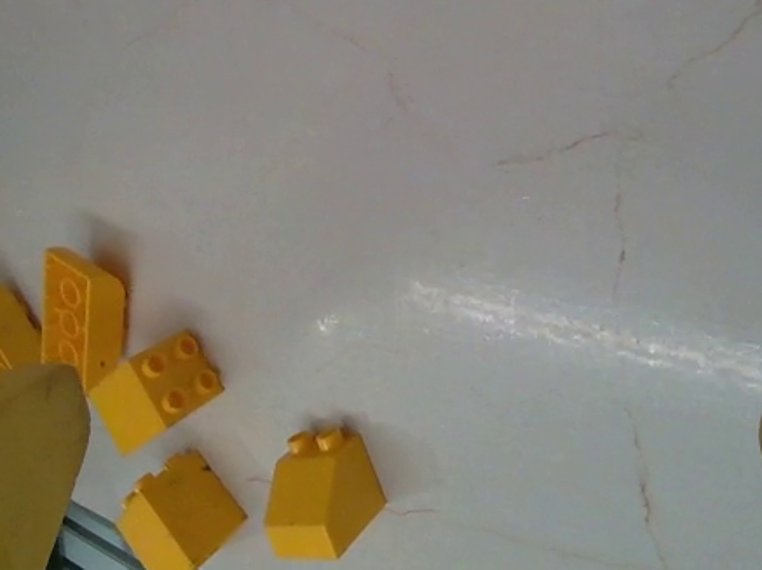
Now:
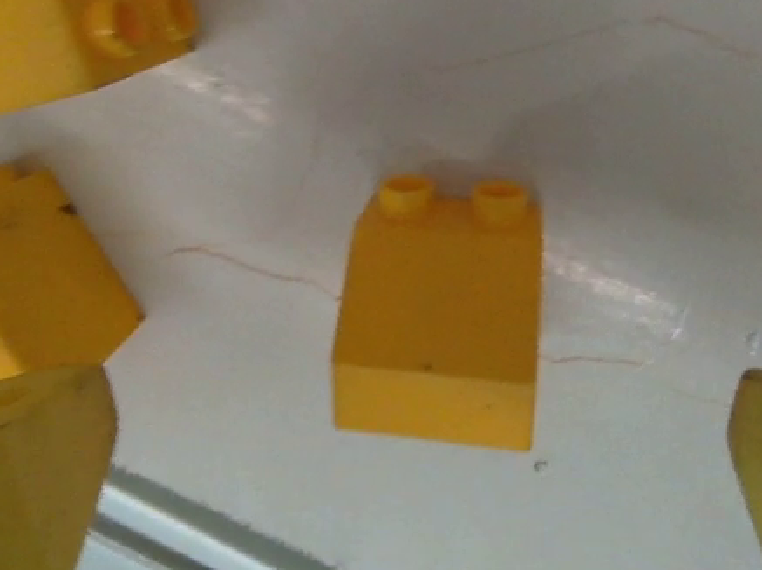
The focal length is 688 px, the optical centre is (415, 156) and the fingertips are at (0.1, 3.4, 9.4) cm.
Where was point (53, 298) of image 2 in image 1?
[197, 513]
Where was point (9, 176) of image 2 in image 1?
[179, 458]
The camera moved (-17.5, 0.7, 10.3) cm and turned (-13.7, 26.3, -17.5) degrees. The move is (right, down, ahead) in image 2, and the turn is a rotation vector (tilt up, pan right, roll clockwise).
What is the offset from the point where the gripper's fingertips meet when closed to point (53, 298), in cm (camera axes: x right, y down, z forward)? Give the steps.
Same point in image 1: (197, 513)
Lens distortion: small
Corrected for the turn = (197, 513) rotated by (13.7, -26.3, 17.5) degrees = (-307, 253)
Disparity in x = -307 - 53 = -360 px
Pixels from centre = -307 - 415 = -722 px
Depth = (focal length · move right - pixels from centre · move ahead) / disparity = (688 · (-17.5) - (-722) · 10.3) / (-360) = (-12040 - (-7436.6)) / (-360) = -4603.4 / (-360) = 12.8 cm
Right of the camera = (x - centre x) · depth / focal length = (53 - 415) · 12.8 / 688 = -6.7 cm
Down from the camera = (y - centre y) · depth / focal length = (298 - 156) · 12.8 / 688 = 2.6 cm
From the fingertips = (right, down, depth) - fingertips = (-6.7, 2.6, 12.8) - (0.1, 3.4, 9.4) = (-6.8, -0.8, 3.4) cm
Between the fingers? no
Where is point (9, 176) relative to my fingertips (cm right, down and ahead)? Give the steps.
Same point in image 1: (179, 458)
Lens distortion: small
Corrected for the turn = (179, 458) rotated by (13.7, -26.3, 17.5) degrees = (-326, 186)
Disparity in x = -326 - 9 = -335 px
Pixels from centre = -326 - 415 = -741 px
Depth = (focal length · move right - pixels from centre · move ahead) / disparity = (688 · (-17.5) - (-741) · 10.3) / (-335) = (-12040 - (-7632.3)) / (-335) = -4407.7 / (-335) = 13.2 cm
Right of the camera = (x - centre x) · depth / focal length = (9 - 415) · 13.2 / 688 = -7.8 cm
Down from the camera = (y - centre y) · depth / focal length = (176 - 156) · 13.2 / 688 = 0.4 cm
From the fingertips = (right, down, depth) - fingertips = (-7.8, 0.4, 13.2) - (0.1, 3.4, 9.4) = (-7.9, -3.0, 3.8) cm
Between the fingers? no
